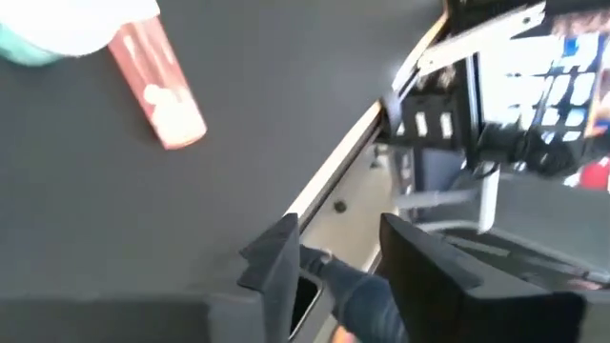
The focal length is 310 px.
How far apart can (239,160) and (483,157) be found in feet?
1.574

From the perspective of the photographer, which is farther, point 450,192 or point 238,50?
point 450,192

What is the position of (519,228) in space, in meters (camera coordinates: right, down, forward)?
(0.602, 0.152, 0.867)

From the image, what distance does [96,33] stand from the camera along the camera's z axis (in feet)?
0.266

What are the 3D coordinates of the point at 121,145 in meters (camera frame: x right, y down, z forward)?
(-0.087, -0.014, 0.143)

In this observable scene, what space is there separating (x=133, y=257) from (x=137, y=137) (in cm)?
6.0

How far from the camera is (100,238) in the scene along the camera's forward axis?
14.2 cm

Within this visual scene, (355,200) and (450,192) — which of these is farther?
(355,200)

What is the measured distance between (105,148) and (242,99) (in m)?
0.081

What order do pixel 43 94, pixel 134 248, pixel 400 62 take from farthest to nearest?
pixel 400 62
pixel 134 248
pixel 43 94

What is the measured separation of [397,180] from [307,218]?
3.224 feet

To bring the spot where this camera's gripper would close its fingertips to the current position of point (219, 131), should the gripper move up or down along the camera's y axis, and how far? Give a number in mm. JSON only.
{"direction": "up", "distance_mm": 45}

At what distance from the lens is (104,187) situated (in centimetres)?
14.0

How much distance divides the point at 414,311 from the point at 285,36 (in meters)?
0.188

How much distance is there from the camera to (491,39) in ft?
1.189

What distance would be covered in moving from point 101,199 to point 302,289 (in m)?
0.125

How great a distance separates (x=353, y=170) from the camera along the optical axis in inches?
11.58

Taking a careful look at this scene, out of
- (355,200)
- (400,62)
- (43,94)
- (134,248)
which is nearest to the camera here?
(43,94)

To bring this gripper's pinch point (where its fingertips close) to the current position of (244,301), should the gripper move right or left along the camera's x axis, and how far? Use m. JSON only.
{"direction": "left", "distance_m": 0.021}

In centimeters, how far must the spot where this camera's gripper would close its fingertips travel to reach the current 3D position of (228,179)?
10.1

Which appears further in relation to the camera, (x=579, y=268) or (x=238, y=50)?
(x=579, y=268)

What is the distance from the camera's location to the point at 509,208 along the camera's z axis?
35.52 inches

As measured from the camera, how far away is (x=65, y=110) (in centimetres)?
12.6

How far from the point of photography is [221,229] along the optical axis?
192mm

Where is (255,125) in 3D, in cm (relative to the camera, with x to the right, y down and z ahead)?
(-3.3, -3.2, 20.1)

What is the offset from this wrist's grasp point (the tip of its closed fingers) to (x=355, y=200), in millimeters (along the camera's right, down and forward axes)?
(234, 111, 1450)

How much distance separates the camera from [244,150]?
0.197m
